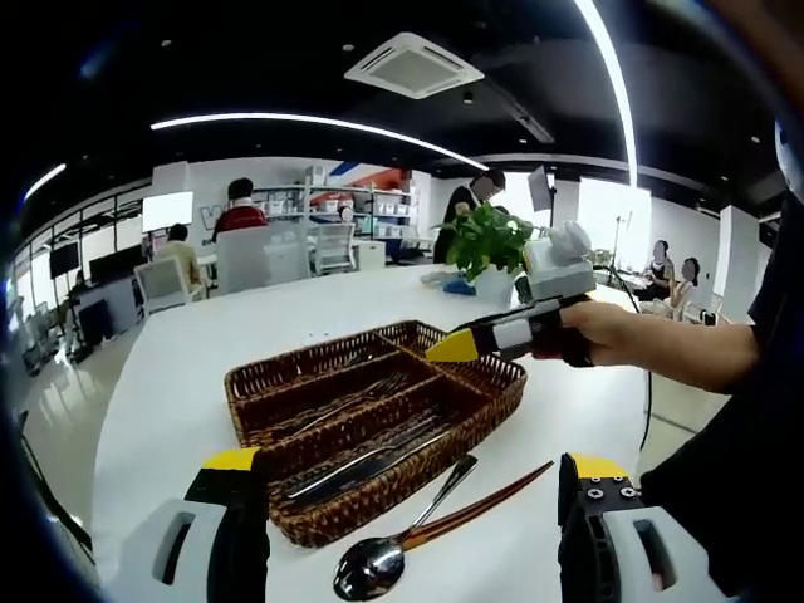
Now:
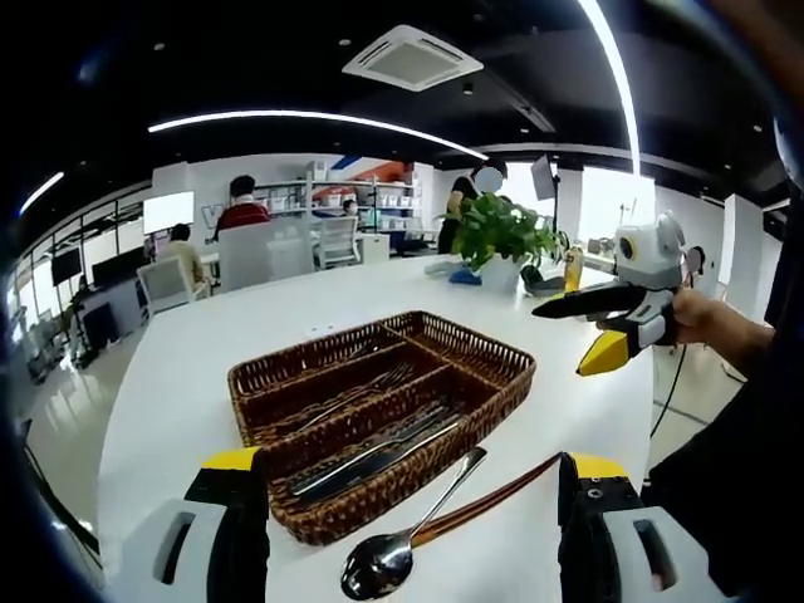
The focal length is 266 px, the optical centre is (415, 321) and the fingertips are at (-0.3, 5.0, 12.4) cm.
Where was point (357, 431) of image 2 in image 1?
[351, 437]
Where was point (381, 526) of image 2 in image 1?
[373, 529]
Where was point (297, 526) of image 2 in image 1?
[291, 528]
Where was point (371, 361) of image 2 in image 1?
[365, 369]
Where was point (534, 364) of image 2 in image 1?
[525, 375]
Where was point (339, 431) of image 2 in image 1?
[334, 437]
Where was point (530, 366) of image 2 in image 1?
[522, 377]
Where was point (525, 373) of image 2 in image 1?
[517, 384]
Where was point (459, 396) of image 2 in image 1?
[452, 405]
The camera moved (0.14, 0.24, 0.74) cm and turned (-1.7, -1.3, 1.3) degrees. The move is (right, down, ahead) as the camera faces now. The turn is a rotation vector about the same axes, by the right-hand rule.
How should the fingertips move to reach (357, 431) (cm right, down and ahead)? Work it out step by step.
Match in image 1: (351, 437)
Lens distortion: small
Without the rotation = (351, 437) rotated by (1.7, 1.3, -1.3) degrees = (361, 428)
Shift in x = 361 - 357 = 4 px, too small to triangulate
Depth by eye: about 26.3 cm
Right of the camera: about -6.2 cm
Down from the camera: about 11.7 cm
Offset = (right, down, depth) - fingertips = (-6.2, 11.7, 26.3) - (-0.3, 5.0, 12.4) = (-5.9, 6.7, 13.9) cm
Is that point where the fingertips would close? no
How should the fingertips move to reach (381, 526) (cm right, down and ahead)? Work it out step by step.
Match in image 1: (373, 529)
Lens distortion: too large to triangulate
Depth by eye: about 17.2 cm
Right of the camera: about -2.9 cm
Down from the camera: about 17.0 cm
Offset = (right, down, depth) - fingertips = (-2.9, 17.0, 17.2) - (-0.3, 5.0, 12.4) = (-2.6, 12.0, 4.8) cm
Is that point where the fingertips would close? no
